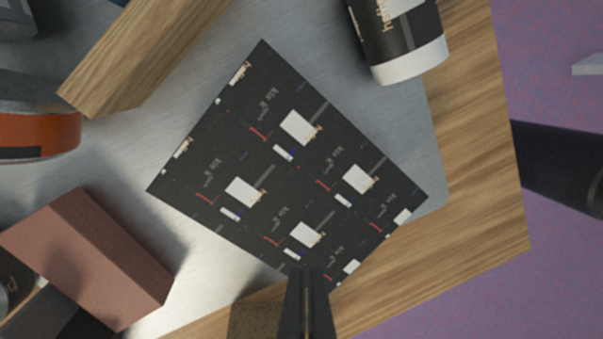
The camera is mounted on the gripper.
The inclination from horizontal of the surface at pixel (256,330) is 90 degrees.
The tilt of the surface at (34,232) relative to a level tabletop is 0 degrees.
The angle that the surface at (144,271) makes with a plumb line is 0 degrees.
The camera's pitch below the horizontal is 69 degrees.
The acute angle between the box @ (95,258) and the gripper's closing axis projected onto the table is 60 degrees.
